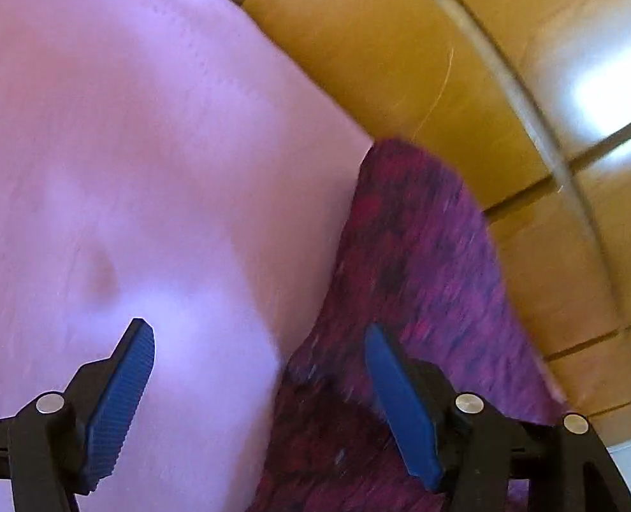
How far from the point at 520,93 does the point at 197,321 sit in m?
0.43

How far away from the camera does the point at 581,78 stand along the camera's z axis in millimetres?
354

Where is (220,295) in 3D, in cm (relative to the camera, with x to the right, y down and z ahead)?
(-4.8, 2.1, 19.7)

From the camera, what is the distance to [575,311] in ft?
2.01

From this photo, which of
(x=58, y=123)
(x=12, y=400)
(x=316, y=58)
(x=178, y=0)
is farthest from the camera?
(x=316, y=58)

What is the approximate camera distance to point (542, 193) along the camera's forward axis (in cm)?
47.8

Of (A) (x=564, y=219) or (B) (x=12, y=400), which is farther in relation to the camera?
(A) (x=564, y=219)

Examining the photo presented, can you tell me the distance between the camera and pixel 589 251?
518 mm

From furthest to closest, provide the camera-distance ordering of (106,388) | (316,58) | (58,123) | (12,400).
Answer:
(316,58), (58,123), (12,400), (106,388)

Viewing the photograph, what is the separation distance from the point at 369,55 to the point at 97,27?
0.31m

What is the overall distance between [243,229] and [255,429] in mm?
112

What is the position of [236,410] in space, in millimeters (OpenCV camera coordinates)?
(-37, 76, 179)

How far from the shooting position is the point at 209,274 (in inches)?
7.75

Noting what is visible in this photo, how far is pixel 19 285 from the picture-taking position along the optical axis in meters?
0.12

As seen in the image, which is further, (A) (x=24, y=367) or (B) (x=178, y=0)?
(B) (x=178, y=0)

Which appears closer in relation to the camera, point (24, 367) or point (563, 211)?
point (24, 367)

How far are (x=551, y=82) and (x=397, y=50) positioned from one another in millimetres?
193

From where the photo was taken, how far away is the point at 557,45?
1.111 feet

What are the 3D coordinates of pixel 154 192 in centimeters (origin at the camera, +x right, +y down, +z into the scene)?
(-8.2, -3.3, 18.9)

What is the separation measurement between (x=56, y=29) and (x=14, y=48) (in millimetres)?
35

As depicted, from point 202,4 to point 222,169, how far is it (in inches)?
7.54

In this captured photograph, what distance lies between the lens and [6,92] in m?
0.14

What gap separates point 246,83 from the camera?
0.29 m
